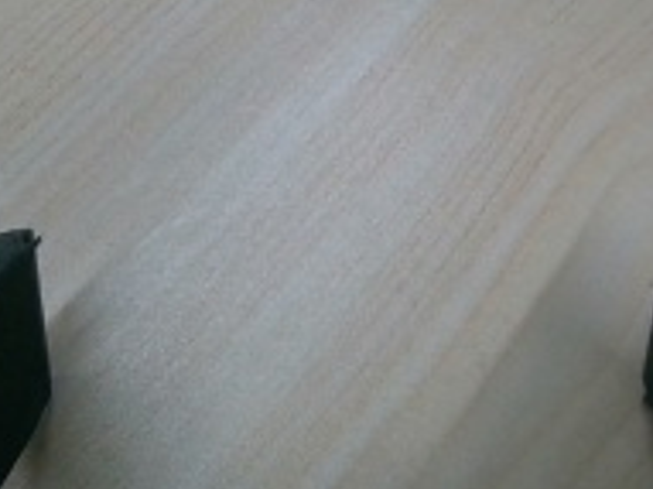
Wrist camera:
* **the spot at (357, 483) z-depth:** 9.7cm.
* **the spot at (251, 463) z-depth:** 9.7cm.
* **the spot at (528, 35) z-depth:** 12.8cm.
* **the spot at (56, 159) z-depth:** 11.4cm.
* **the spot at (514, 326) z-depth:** 10.7cm.
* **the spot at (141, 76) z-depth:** 12.1cm.
